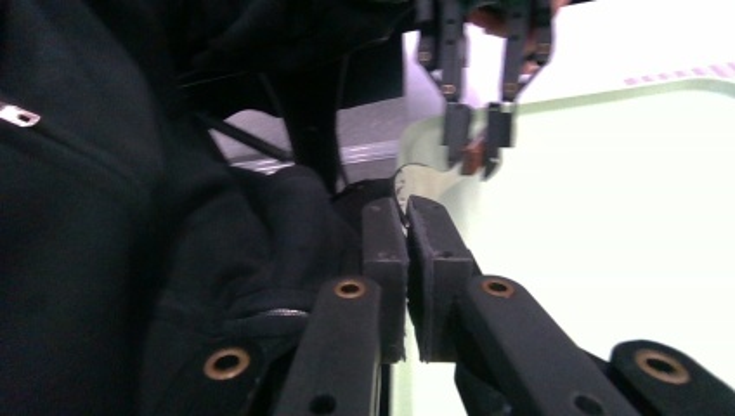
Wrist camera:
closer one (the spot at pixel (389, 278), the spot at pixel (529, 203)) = the spot at pixel (389, 278)
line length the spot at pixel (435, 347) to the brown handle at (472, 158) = 14.1 centimeters
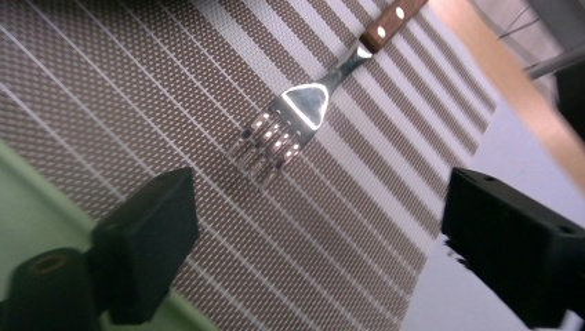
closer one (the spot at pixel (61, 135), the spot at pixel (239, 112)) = the spot at pixel (61, 135)
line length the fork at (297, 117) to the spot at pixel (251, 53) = 3.5 centimeters
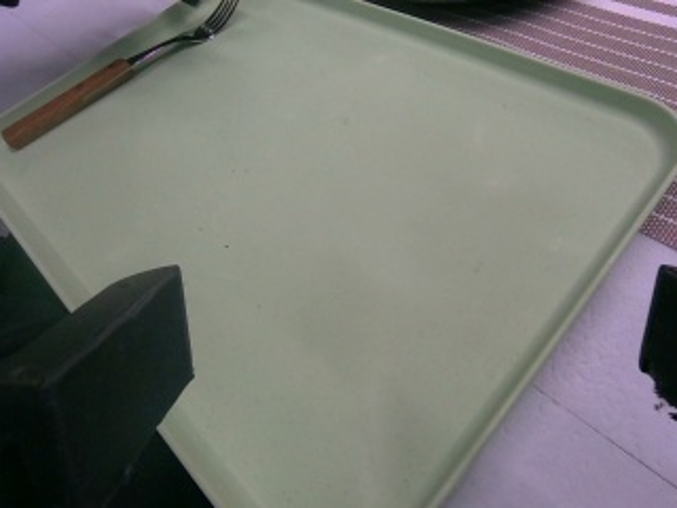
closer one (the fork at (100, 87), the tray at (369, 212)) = the tray
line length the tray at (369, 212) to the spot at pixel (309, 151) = 6.1 centimeters
